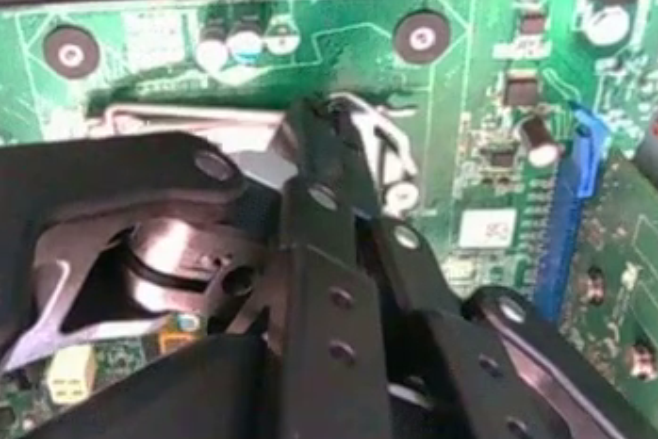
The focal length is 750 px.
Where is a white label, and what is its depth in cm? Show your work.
Location: (487, 228)
Edge pixels: (460, 229), (513, 229)
Size in pixels = 513 − 460 = 53 px
Real size ≈ 1.3 cm
Depth = focal length × real size / size in pixels = 750 × 1.3 / 53 = 18.4 cm
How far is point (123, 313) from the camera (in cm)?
11.4
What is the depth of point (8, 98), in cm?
16.9
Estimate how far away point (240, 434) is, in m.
0.076
